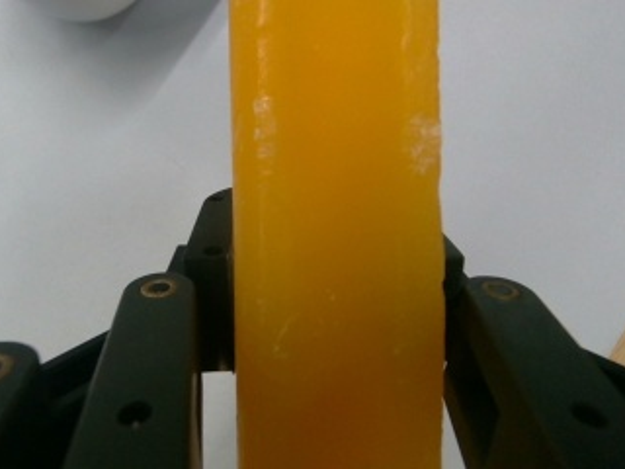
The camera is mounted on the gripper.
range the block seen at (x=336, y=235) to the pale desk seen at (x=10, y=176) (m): 0.19
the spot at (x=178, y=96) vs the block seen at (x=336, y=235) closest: block seen at (x=336, y=235)
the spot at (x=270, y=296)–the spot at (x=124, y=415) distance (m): 0.03
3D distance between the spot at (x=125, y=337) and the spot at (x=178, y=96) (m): 0.16
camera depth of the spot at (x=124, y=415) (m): 0.05
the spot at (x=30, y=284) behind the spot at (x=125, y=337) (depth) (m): 0.12
